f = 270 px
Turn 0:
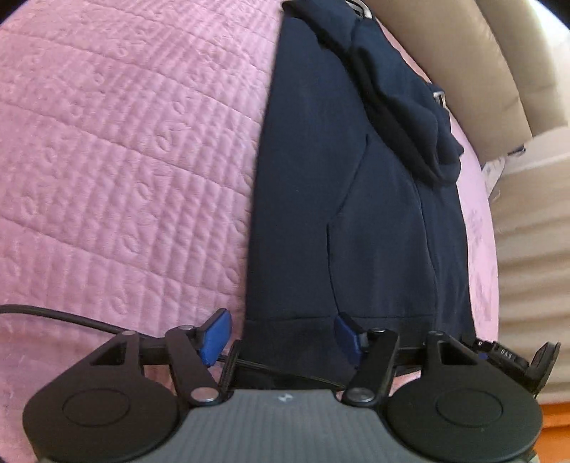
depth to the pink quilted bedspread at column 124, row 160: 12.7 cm
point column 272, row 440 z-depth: 4.5 cm
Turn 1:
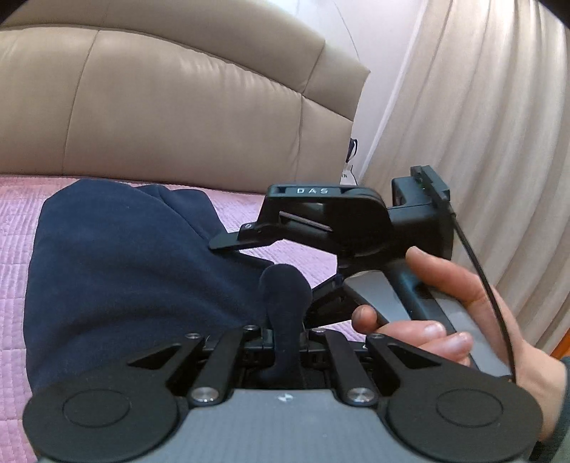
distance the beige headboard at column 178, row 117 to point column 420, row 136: 115.7 cm
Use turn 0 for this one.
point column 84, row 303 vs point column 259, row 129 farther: point column 259, row 129
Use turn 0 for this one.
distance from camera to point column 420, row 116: 27.7 cm
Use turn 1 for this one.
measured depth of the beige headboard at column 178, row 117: 48.6 cm
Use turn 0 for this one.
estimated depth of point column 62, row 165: 10.3 cm
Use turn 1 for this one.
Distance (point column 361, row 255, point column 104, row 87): 53.0 cm
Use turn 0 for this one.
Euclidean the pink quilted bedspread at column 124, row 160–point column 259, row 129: 10.5 cm
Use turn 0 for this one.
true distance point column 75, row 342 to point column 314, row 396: 11.9 cm
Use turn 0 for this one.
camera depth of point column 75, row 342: 9.9 cm
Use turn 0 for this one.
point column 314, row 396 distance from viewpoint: 6.0 cm
